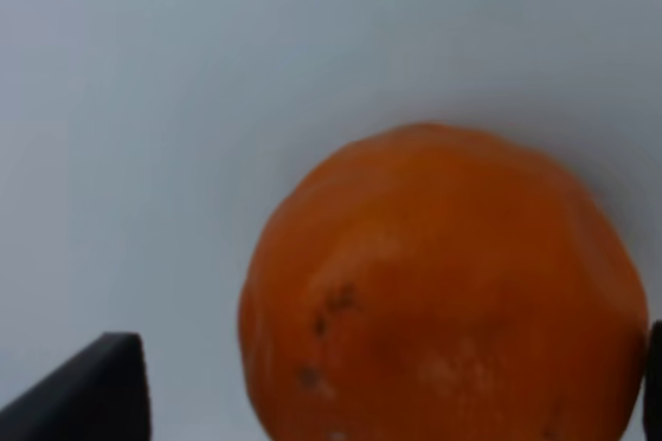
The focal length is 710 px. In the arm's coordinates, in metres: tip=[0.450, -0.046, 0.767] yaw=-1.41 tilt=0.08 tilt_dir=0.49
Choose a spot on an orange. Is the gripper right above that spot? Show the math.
Orange: pixel (443, 298)
Where the gripper would land: (397, 366)
Offset right in the picture: about 0.006 m
Offset up in the picture: about 0.019 m
Picture right, in the arm's axes = (cos(yaw), sin(yaw)) = (cos(-1.41), sin(-1.41)) = (0.160, -0.987)
Picture up, in the arm's axes = (-sin(yaw), cos(yaw)) = (0.987, 0.160)
Move = offset right * picture right + offset up * picture up = 0.006 * (0.160, -0.987) + 0.019 * (0.987, 0.160) = (0.020, -0.003) m
Target = tip + move = (0.450, -0.046) + (0.020, -0.003) = (0.470, -0.049) m
Length of the move = sqrt(0.020^2 + (-0.003)^2) = 0.02022 m
Lined up (within 0.02 m)? 0.02022 >= 0.02, so no
